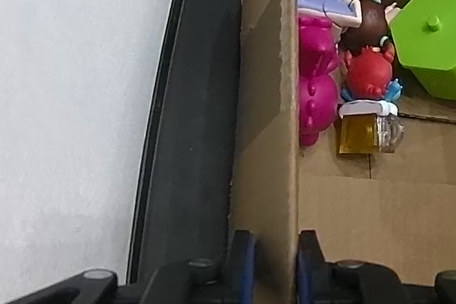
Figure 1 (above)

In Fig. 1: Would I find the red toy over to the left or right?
right
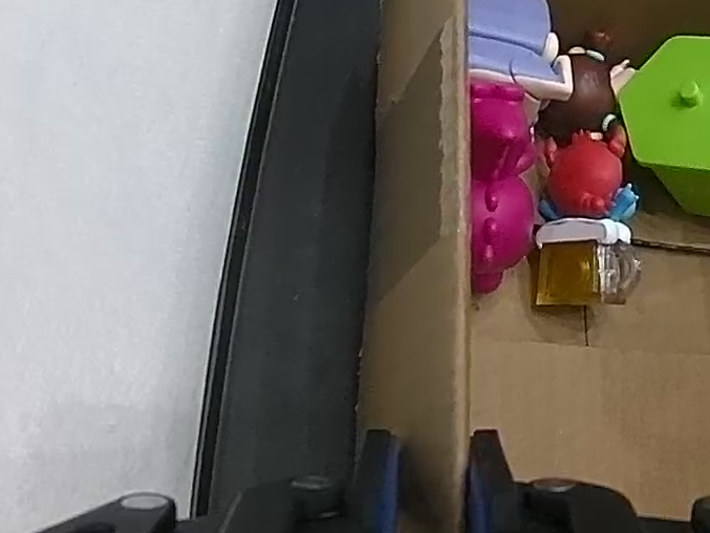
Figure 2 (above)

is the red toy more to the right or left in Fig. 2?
right
